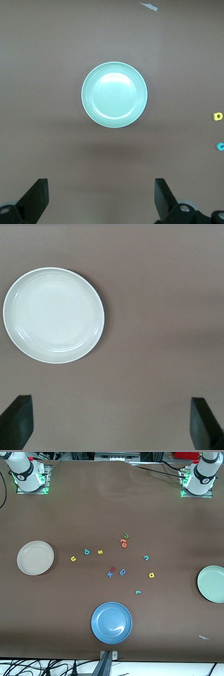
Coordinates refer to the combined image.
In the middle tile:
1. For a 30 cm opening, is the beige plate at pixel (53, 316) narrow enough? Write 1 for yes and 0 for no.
1
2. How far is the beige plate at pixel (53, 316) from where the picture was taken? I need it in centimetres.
55.2 cm.
